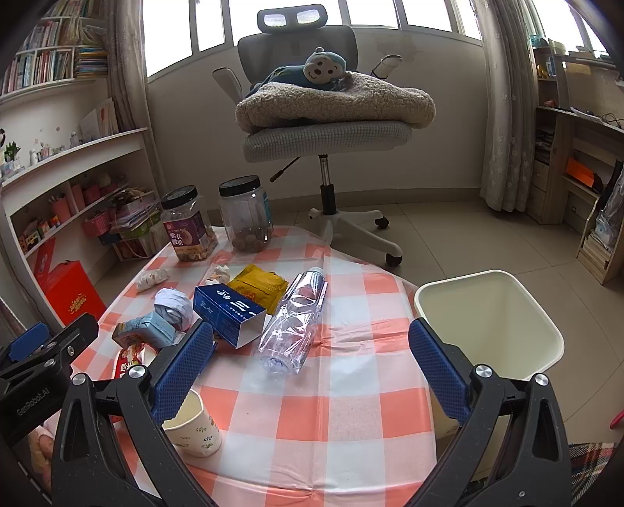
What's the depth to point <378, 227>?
Around 110.8cm.

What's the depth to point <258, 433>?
Around 20.2cm.

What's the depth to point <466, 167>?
Around 119.7cm.

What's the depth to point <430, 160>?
Around 121.1cm.

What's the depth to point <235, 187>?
Around 46.1cm.

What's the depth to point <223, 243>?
Around 59.1cm.

